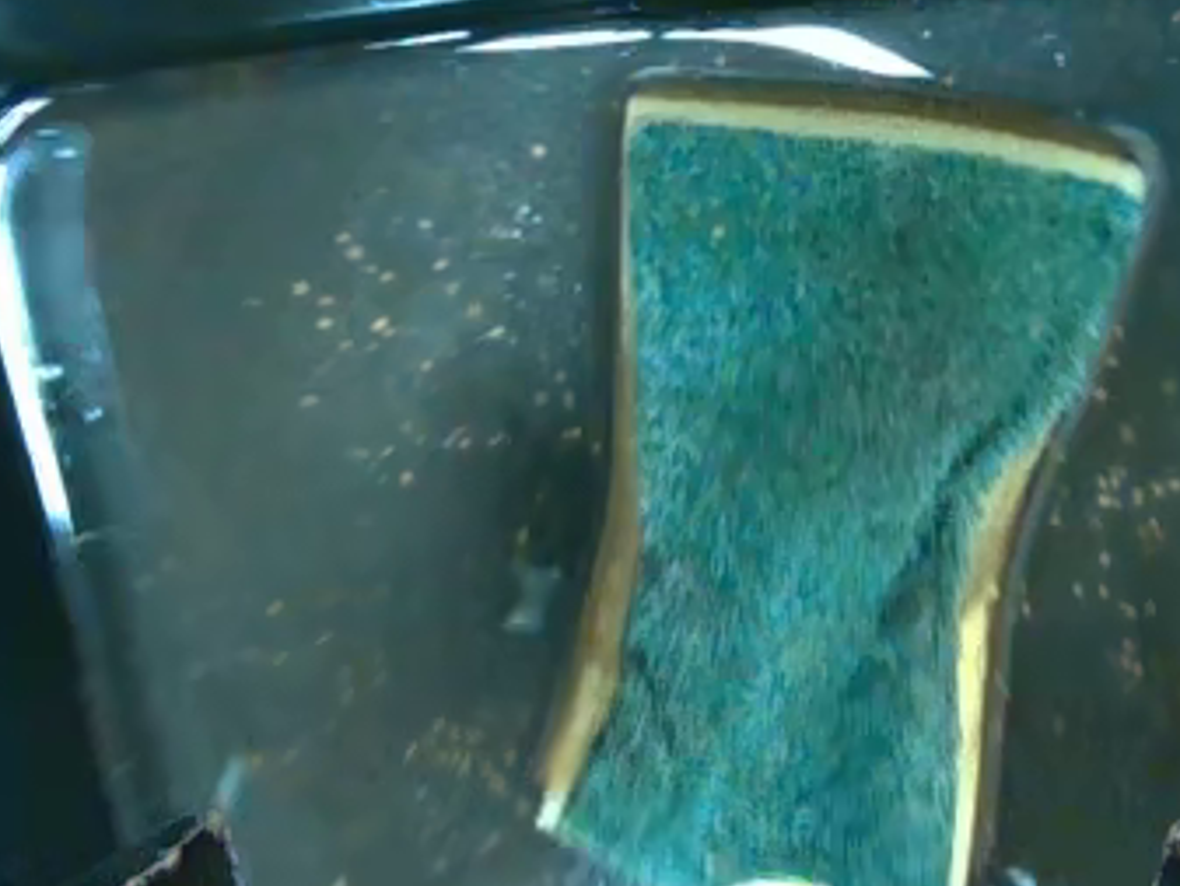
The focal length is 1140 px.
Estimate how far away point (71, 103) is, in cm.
14.2
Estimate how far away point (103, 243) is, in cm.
14.6
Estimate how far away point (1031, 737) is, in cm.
15.5
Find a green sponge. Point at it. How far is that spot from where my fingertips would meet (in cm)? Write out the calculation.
Where the fingertips would meet: at (688, 881), depth ≈ 9.5 cm
Green sponge: at (845, 506), depth ≈ 12.4 cm
Ahead = object depth - fingertip depth = 12.4 - 9.5 = 2.9 cm
Right of the fingertips ≈ 1.7 cm
Down from the fingertips ≈ -3.0 cm
Total distance = √(ahead² + right² + down²) = √(2.9² + 1.7² + (-3.0)²) = 4.5 cm
